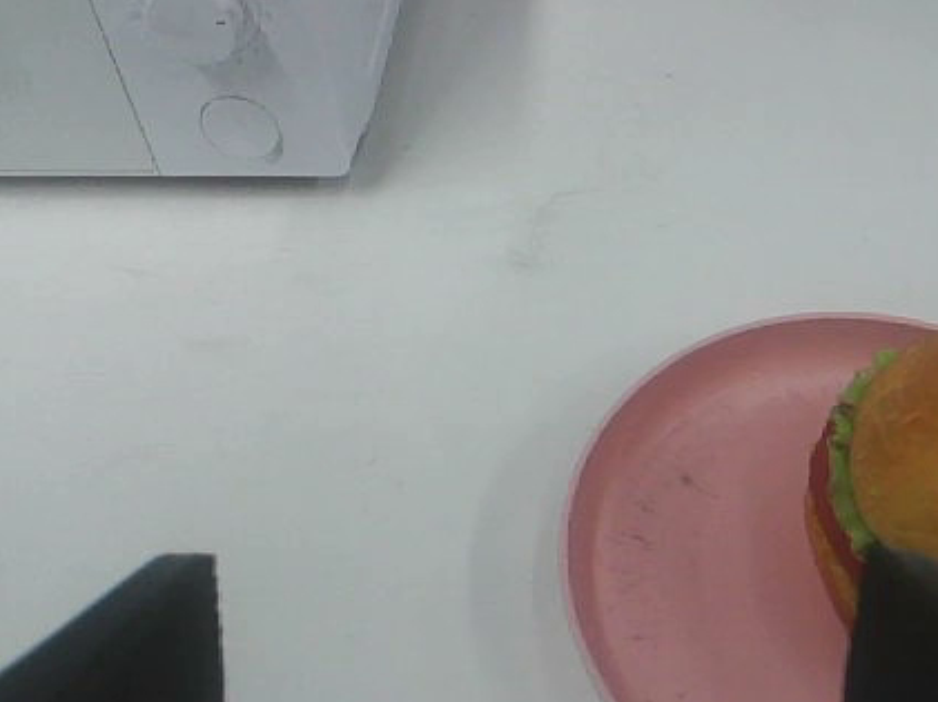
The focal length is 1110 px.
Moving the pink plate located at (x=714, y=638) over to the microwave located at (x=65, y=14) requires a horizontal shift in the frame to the left.
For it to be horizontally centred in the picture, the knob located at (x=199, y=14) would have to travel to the right.
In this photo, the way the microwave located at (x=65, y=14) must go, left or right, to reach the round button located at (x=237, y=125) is right.
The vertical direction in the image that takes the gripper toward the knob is up.
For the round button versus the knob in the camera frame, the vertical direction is down.
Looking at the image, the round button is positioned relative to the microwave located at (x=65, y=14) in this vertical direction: down.
